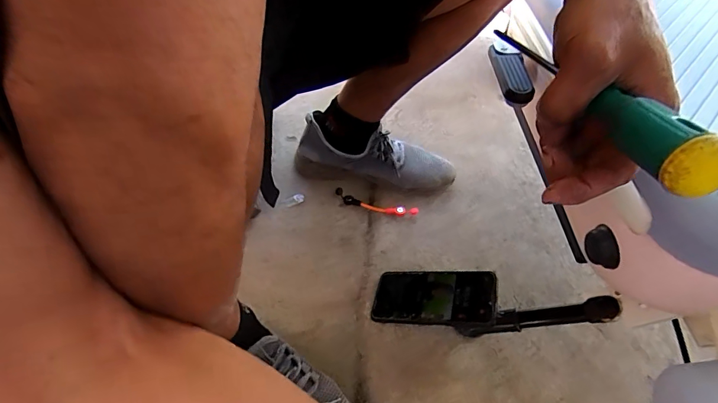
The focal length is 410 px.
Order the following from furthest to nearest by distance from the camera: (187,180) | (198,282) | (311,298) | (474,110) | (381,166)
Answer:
(474,110) → (381,166) → (311,298) → (198,282) → (187,180)

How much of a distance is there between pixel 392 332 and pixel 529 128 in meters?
0.346

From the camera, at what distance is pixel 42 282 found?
0.189m

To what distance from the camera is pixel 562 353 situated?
539 mm

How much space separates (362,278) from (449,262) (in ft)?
0.445

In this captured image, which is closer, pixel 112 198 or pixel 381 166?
pixel 112 198

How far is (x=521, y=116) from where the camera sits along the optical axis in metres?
0.615

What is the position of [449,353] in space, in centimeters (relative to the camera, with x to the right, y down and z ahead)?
(11.7, 19.6, 52.8)

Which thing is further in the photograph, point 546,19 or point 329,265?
point 329,265

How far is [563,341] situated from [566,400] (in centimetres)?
7.7

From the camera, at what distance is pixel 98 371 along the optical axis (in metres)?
0.217

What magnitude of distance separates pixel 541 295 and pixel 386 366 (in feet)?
0.819

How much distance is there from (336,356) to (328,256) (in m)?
0.154

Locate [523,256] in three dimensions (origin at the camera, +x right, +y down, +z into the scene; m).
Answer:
(0.257, 0.086, 0.637)

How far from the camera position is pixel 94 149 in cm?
15.1

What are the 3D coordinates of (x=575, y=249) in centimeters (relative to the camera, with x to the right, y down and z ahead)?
(25.1, 5.5, 47.4)

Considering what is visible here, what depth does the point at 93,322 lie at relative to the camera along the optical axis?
0.220 m

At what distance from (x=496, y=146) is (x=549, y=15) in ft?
1.014

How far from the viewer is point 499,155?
78.0cm

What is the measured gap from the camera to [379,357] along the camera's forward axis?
0.527m

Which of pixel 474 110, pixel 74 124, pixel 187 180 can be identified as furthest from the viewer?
pixel 474 110

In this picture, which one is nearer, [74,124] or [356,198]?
[74,124]

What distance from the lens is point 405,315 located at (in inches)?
20.89
